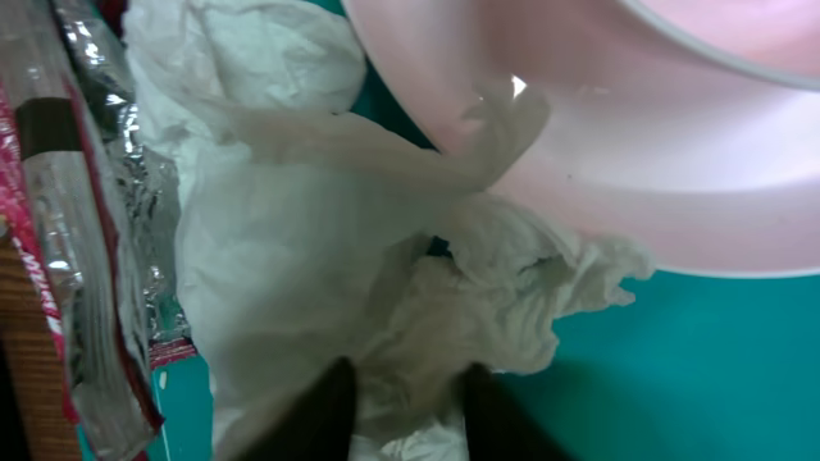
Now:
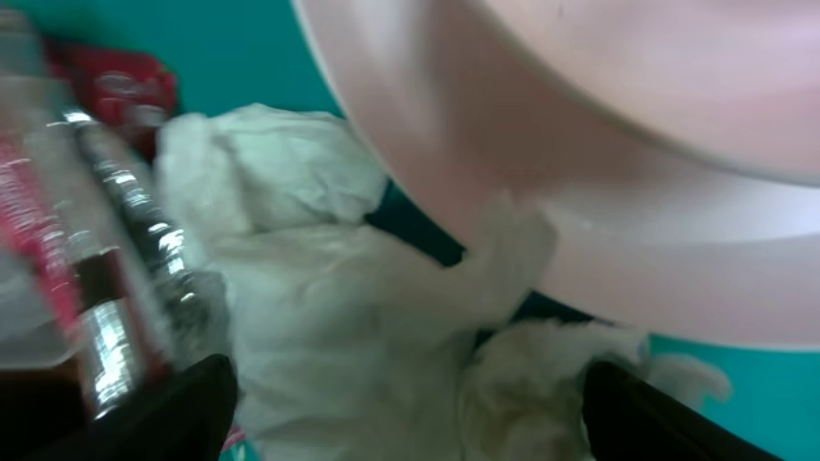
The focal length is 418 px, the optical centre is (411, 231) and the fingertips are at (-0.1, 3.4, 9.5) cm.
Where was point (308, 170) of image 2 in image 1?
[283, 62]
